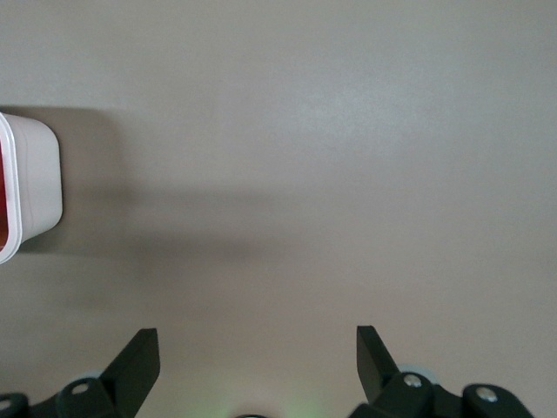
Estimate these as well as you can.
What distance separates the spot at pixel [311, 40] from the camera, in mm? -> 539 millimetres
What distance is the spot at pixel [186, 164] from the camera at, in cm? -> 58.5 centimetres
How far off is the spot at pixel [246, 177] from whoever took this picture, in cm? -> 58.5 centimetres
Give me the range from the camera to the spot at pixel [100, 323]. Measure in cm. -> 64.9 centimetres
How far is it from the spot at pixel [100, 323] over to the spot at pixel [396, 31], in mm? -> 743 millimetres
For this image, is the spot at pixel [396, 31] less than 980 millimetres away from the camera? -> Yes
